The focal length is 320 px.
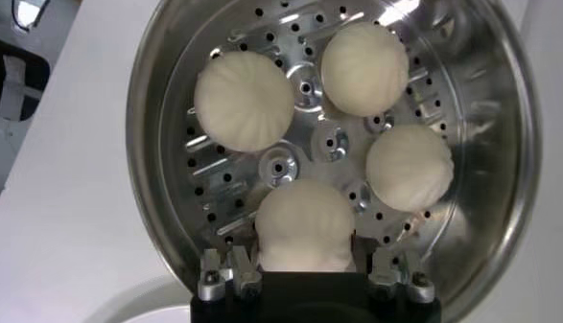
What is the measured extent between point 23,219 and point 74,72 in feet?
0.580

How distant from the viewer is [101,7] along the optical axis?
1.282 ft

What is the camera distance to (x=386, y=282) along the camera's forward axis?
0.481 ft

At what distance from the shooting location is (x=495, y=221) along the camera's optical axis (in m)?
0.241

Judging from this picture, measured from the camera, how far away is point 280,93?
244 mm

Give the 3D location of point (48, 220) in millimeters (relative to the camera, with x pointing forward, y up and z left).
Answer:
(363, -67, 264)

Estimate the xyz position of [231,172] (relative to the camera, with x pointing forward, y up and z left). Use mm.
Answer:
(263, -9, 41)

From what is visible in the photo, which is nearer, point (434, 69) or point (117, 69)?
point (434, 69)

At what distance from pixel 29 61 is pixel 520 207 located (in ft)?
3.393

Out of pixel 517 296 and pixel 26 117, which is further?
pixel 26 117

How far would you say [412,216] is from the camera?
0.288 meters

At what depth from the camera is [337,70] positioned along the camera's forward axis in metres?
0.262

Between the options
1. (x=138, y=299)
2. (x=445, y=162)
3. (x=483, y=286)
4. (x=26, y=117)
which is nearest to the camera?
(x=483, y=286)

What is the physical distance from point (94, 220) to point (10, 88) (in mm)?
653

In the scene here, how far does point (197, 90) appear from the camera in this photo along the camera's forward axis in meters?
0.238

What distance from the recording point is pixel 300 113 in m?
0.276

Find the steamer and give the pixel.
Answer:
(163,134)

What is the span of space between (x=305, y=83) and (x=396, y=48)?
0.080 m
